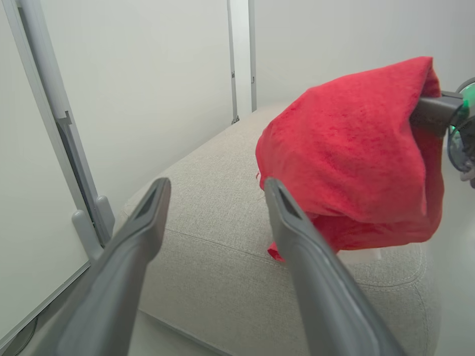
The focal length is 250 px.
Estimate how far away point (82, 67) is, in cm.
63.4
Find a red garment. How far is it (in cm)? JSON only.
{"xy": [356, 164], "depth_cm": 15.3}
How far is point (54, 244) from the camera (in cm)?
61.7
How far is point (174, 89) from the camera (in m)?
0.995
